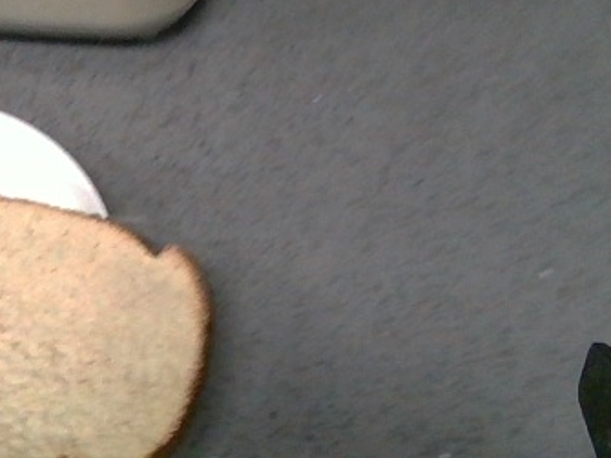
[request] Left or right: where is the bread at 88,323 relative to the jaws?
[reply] It's left for the bread at 88,323.
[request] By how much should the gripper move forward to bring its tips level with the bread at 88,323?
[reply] Around 13.2 cm forward.
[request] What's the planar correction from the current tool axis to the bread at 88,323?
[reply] Shift 5.3 cm left and 10.3 cm down.
